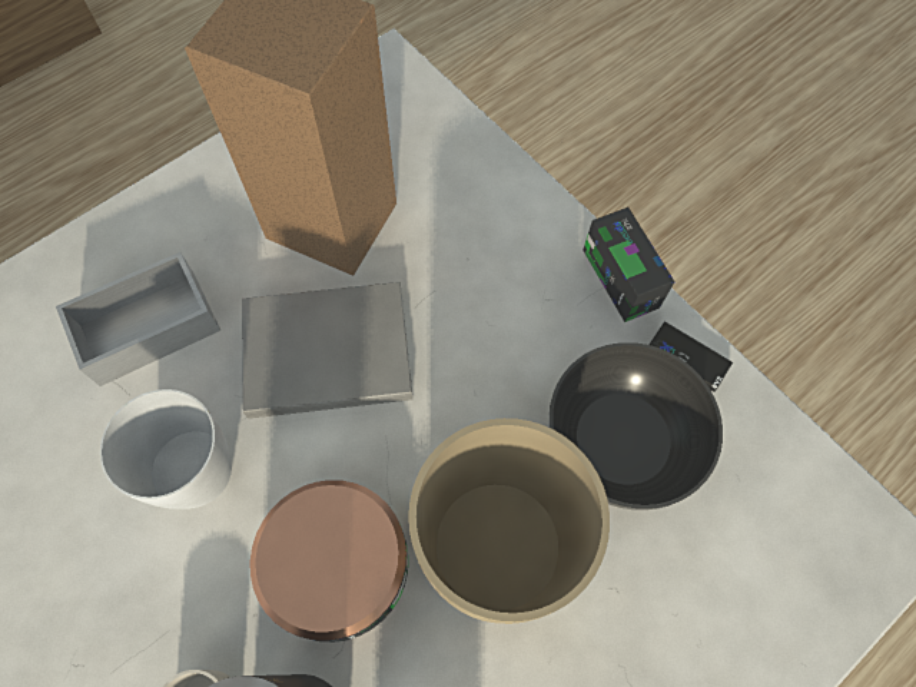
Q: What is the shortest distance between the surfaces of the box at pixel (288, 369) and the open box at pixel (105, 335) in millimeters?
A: 17
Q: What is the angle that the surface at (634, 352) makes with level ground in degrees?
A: 77
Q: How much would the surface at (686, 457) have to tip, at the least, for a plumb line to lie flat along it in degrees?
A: 42
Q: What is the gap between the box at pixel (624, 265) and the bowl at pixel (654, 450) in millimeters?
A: 31
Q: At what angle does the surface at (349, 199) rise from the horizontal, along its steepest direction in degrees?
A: 90
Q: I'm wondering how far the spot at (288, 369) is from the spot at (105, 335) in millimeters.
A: 128
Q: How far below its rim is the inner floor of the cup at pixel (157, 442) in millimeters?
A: 56
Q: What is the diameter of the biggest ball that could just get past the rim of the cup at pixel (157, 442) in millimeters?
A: 58
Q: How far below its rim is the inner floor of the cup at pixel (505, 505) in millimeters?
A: 94
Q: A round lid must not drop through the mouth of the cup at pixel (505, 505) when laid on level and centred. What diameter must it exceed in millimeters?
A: 87
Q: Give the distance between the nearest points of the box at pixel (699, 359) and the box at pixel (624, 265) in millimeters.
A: 11
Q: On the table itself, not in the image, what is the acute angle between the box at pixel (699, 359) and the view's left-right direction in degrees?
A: 36
